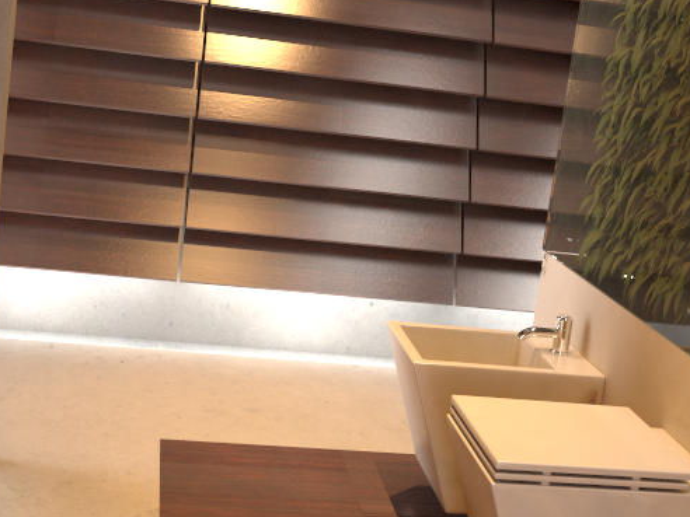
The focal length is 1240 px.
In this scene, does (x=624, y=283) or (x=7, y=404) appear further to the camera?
(x=7, y=404)

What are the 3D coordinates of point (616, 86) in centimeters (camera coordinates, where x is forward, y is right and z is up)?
(300, 66, 42)

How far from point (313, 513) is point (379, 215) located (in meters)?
1.60

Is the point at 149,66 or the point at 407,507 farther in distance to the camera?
the point at 149,66

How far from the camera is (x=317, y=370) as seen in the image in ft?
13.7

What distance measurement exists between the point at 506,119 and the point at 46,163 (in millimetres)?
1600

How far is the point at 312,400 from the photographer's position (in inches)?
152

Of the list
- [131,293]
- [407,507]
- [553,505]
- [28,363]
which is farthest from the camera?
[131,293]

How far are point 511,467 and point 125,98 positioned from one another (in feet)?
7.94

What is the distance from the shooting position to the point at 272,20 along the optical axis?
424cm

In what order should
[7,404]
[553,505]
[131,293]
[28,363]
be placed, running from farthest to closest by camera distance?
[131,293] > [28,363] > [7,404] > [553,505]

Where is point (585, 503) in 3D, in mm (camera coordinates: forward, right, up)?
(2193, 424, -431)

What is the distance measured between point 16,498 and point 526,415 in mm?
1234

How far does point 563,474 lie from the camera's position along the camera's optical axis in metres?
2.19

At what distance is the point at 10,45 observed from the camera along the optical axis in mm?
2878

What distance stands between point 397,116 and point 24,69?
1.26 meters

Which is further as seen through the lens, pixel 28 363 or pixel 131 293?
pixel 131 293

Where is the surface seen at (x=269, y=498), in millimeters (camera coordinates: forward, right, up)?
(3079, -181, -583)

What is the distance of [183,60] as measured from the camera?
424 cm

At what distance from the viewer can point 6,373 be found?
12.3 feet

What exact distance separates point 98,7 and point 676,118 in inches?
87.0

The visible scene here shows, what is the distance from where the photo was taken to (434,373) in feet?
9.34

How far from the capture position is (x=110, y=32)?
4120 mm
